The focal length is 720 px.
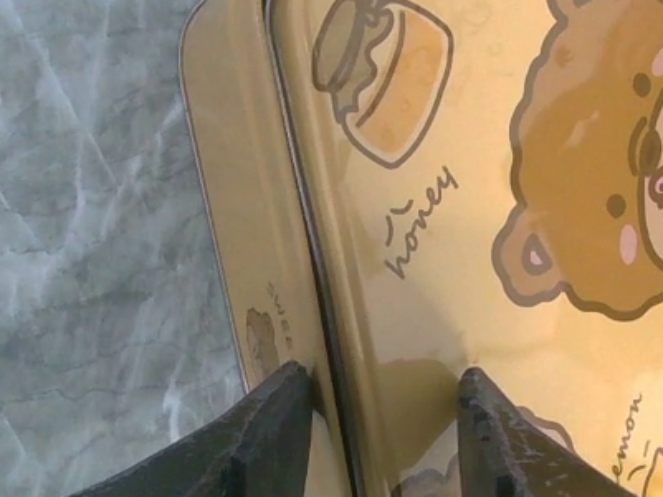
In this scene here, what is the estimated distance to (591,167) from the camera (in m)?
0.158

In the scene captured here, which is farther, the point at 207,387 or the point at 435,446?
the point at 207,387

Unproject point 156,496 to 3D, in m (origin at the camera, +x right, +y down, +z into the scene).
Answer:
(-0.019, 0.028, 0.080)

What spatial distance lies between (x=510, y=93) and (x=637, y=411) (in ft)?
0.286

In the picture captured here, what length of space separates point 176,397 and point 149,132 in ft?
0.222

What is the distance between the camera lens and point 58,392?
0.586ft

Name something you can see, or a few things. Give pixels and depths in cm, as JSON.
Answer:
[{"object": "lid", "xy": [576, 91], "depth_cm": 15.4}]

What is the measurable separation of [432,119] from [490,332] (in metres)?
0.046

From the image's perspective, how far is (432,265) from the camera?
0.141 meters

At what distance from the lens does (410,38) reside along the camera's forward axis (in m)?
0.136

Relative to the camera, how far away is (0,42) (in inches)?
6.73

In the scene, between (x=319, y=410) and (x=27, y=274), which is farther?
(x=27, y=274)

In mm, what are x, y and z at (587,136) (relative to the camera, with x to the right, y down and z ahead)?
(58, -25, 156)

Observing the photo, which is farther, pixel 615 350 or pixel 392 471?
pixel 615 350

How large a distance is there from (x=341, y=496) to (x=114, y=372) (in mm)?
73

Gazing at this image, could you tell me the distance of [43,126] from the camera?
6.90 inches

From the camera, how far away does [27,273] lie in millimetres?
175

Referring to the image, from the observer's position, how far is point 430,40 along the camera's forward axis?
0.453 feet
